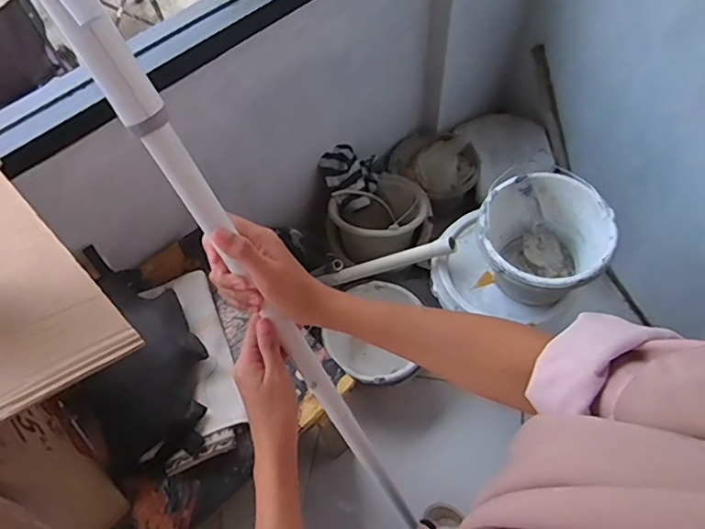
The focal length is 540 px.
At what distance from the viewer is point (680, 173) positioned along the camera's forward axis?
124.0 cm

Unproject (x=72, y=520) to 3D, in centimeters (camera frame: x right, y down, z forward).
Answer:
(-36.1, 33.0, 70.1)

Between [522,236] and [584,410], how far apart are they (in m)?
0.829

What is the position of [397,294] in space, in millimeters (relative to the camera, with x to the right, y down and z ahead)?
(112, 74, 1340)

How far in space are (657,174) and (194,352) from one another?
1121 mm

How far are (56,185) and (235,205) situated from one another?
0.373 meters

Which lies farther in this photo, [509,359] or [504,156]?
[504,156]

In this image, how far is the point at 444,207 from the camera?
1546 mm

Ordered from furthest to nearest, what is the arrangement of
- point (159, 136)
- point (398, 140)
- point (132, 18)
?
point (132, 18), point (398, 140), point (159, 136)

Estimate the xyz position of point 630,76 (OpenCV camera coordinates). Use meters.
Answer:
(0.642, -0.434, 1.254)

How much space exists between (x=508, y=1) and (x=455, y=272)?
2.277ft

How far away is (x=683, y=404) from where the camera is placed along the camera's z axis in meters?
0.248

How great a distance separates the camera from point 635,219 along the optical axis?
1.359 m

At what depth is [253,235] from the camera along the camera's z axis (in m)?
0.434

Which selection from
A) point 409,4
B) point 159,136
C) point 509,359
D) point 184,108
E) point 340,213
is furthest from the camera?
point 340,213

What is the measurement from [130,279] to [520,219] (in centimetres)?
78.3

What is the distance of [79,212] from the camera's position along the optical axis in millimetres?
1042

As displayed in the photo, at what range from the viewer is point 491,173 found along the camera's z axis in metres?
1.569

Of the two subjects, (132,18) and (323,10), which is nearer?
(323,10)

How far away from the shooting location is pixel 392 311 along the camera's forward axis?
17.46 inches

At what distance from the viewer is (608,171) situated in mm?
1394

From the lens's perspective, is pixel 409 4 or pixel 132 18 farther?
pixel 132 18

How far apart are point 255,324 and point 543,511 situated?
0.920 ft
